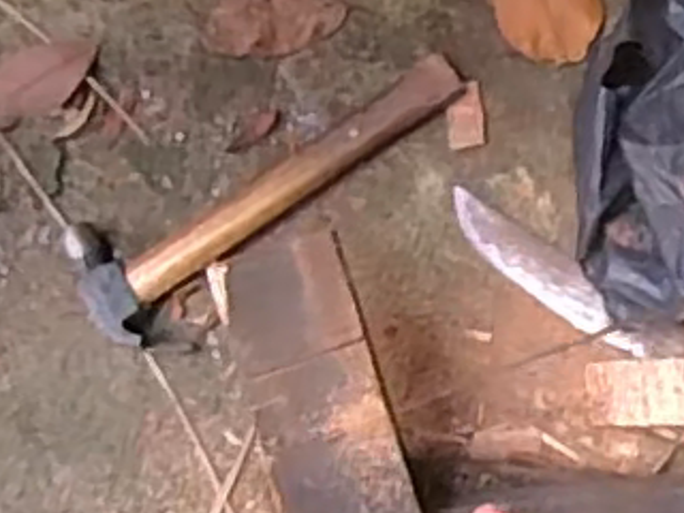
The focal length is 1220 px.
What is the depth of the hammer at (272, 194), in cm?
70.0
